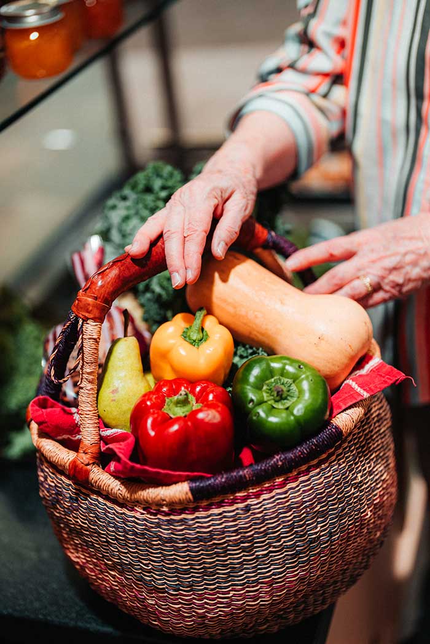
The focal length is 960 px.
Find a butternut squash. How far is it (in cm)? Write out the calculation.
Pixel: (282, 316)
Endpoints: (199, 278), (365, 351)
Size in pixels = sqrt((365 - 199)**2 + (351 - 278)**2) = 181 px
True size ~ 17.1 cm
Distance = focal length * true size / size in pixels = 960 * 17.1 / 181 = 90.7 cm
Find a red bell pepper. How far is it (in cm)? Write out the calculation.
Pixel: (184, 427)
Endpoints: (131, 414), (233, 439)
Size in pixels = sqrt((233 - 131)**2 + (439 - 414)**2) = 105 px
True size ~ 8.8 cm
Distance = focal length * true size / size in pixels = 960 * 8.8 / 105 = 80.5 cm
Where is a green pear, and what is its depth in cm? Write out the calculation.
Pixel: (121, 383)
Endpoints: (115, 428), (130, 335)
Size in pixels = sqrt((130 - 115)**2 + (428 - 335)**2) = 94 px
True size ~ 8.5 cm
Distance = focal length * true size / size in pixels = 960 * 8.5 / 94 = 86.8 cm
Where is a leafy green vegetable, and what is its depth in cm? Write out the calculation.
Pixel: (145, 206)
Endpoints: (106, 249), (285, 187)
Size in pixels = sqrt((285 - 106)**2 + (249 - 187)**2) = 189 px
True size ~ 21.1 cm
Distance = focal length * true size / size in pixels = 960 * 21.1 / 189 = 107.2 cm
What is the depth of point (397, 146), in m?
1.082
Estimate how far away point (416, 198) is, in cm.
106.1
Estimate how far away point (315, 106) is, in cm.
110.3
